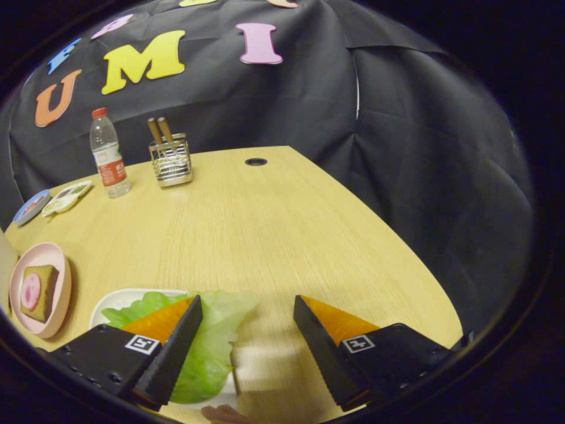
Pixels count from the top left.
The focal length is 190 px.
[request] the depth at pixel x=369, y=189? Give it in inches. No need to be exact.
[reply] 28in
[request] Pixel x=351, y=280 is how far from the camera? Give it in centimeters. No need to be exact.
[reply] 20cm
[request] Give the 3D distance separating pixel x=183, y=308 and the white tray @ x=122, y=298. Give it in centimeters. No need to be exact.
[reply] 9cm
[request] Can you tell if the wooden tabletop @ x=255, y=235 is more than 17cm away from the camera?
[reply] Yes
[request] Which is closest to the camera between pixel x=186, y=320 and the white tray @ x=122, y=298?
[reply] Pixel x=186, y=320
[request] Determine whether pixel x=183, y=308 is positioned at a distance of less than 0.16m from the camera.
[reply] Yes
